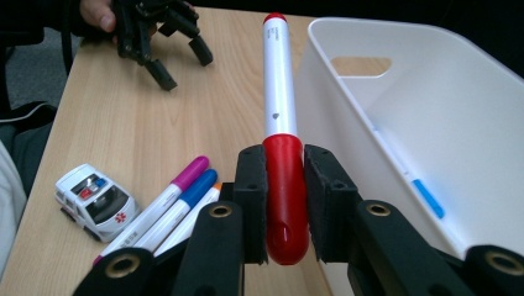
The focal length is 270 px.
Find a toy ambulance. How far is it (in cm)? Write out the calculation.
Pixel: (99, 205)
Opposite edges: (65, 176), (124, 226)
Span in pixels = √((124 - 65)² + (226 - 176)²) = 77 px
Physical span ≈ 6.1 cm
Depth = focal length × physical span / span in pixels = 270 × 6.1 / 77 = 21.4 cm
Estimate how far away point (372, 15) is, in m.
1.199
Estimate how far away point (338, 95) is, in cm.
17.7
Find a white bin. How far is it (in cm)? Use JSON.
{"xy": [420, 121], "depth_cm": 31.5}
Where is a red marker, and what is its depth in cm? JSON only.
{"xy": [288, 233], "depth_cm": 8.5}
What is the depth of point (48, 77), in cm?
117.7
